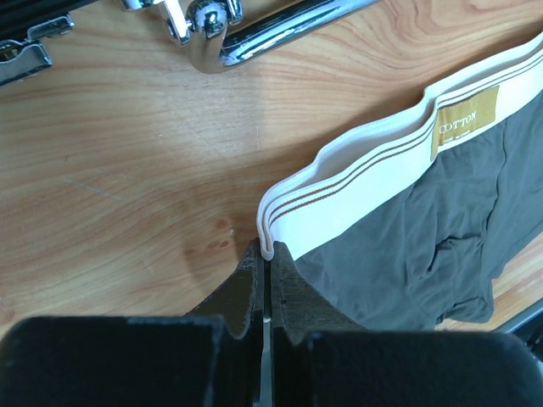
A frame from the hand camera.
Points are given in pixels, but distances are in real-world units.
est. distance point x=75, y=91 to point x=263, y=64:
7 cm
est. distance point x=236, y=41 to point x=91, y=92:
5 cm
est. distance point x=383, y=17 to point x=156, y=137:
11 cm
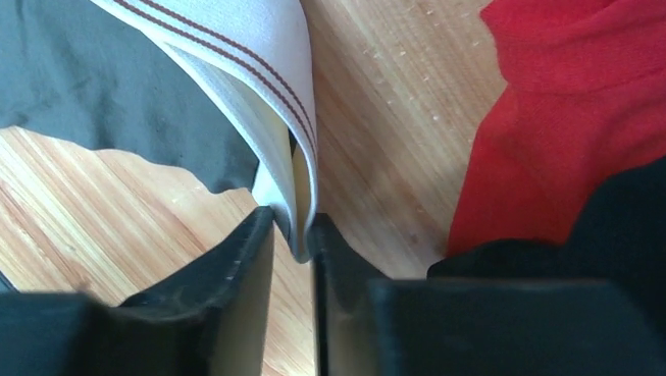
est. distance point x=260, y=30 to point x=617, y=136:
8 cm
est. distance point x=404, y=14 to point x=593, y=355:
10 cm
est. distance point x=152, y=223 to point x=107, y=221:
3 cm
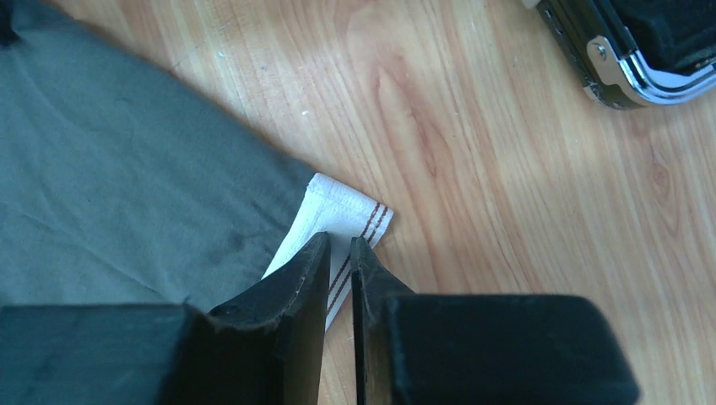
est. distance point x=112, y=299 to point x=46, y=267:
4 cm
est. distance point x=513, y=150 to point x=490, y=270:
5 cm
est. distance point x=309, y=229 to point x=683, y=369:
16 cm
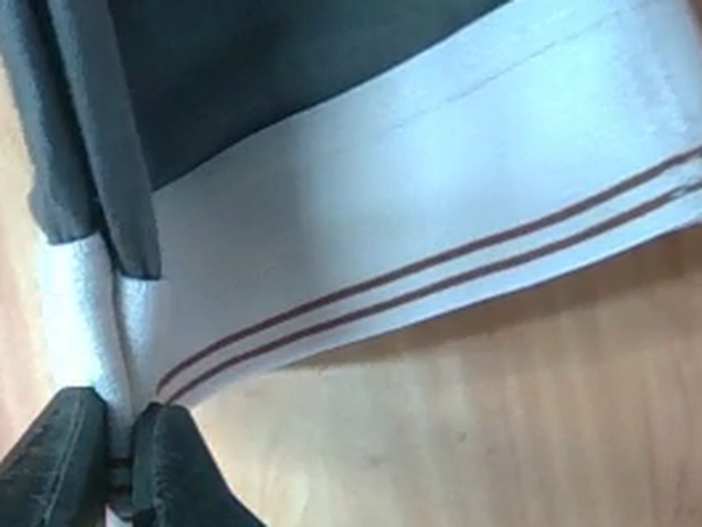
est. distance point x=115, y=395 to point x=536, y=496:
7 cm
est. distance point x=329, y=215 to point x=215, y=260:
2 cm
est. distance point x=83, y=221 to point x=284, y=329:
5 cm
